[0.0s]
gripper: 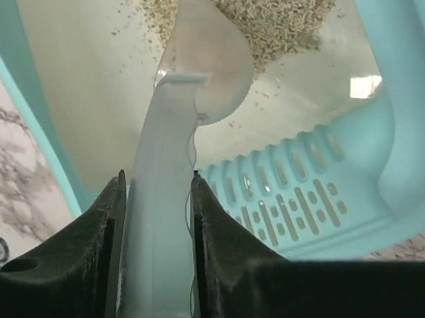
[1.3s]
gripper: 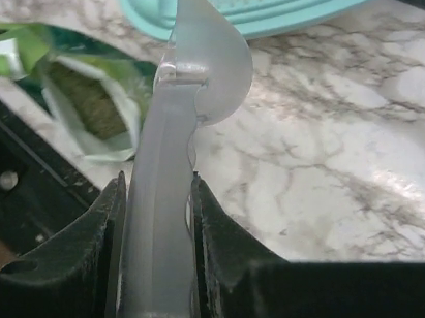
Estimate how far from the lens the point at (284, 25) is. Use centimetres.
Approx. 41.3 cm

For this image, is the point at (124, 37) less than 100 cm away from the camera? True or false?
True

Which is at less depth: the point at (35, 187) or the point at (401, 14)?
The point at (401, 14)

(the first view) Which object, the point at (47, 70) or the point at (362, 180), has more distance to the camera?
The point at (47, 70)

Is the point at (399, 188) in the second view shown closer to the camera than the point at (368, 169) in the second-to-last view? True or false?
False

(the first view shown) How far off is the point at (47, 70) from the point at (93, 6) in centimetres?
Approx. 11.6 cm

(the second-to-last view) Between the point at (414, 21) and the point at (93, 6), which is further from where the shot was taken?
The point at (93, 6)

